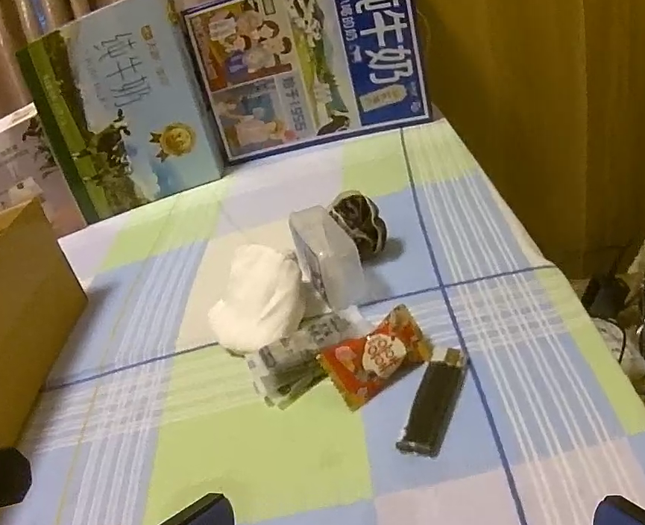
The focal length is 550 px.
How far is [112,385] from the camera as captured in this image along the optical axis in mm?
433

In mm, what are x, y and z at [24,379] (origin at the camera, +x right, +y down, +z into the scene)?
(-266, 88, 436)

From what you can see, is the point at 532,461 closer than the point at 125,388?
Yes

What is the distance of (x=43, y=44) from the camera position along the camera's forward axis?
0.592 meters

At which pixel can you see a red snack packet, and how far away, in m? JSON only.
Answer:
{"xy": [376, 365], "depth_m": 0.347}

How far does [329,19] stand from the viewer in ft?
2.108

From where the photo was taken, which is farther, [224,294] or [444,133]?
[444,133]

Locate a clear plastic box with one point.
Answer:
[329,261]

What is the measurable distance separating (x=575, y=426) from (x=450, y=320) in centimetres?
12.8

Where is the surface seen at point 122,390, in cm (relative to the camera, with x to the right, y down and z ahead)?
(-16.4, 9.6, 42.5)

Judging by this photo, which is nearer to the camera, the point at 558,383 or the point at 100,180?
the point at 558,383

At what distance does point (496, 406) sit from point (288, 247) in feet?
0.903

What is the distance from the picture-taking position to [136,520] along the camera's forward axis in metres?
0.311

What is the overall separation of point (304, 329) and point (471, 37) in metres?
0.565

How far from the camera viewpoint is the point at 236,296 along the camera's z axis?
16.90 inches

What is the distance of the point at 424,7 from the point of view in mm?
724

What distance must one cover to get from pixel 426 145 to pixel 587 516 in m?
0.492

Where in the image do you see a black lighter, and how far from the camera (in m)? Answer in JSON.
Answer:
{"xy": [434, 408], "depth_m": 0.315}

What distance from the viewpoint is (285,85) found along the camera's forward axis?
69.2cm

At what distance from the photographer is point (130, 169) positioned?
0.699 metres
